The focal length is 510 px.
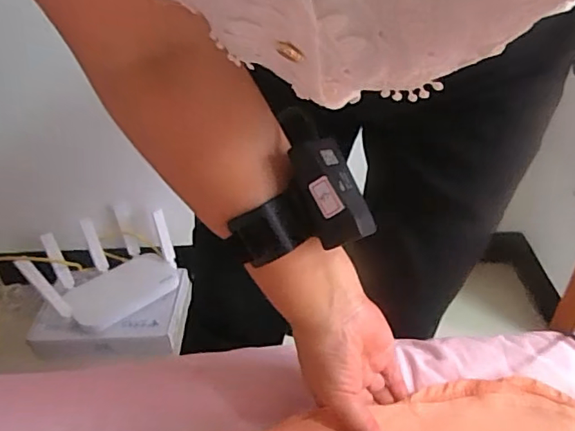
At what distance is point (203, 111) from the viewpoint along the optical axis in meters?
0.334

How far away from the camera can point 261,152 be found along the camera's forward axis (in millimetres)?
343

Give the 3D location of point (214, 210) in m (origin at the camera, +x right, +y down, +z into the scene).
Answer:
(-0.045, -0.002, 0.345)

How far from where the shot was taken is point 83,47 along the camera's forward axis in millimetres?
313

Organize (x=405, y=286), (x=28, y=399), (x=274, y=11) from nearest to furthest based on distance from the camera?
(x=274, y=11) < (x=28, y=399) < (x=405, y=286)

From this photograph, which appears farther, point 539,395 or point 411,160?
point 411,160

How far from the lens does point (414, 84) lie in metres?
0.219

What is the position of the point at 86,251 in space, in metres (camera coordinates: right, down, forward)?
(-0.407, 0.080, 1.150)

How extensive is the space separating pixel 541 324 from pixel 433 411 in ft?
2.830

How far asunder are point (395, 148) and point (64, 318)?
2.793 ft

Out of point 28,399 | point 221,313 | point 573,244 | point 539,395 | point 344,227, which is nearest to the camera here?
point 344,227

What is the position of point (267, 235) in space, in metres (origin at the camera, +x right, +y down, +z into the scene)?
(-0.011, 0.014, 0.337)

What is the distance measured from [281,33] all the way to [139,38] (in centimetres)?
14.5

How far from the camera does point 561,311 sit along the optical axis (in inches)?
38.40

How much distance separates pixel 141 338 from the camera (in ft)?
3.538

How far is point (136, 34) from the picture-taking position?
315 millimetres

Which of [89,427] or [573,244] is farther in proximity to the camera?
[573,244]

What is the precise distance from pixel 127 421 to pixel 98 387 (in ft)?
0.160

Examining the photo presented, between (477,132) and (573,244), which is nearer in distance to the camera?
(477,132)

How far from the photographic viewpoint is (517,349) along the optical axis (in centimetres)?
45.3

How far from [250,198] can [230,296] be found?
1.127 feet

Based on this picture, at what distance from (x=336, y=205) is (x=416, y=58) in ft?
0.446

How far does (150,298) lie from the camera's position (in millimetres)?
1135
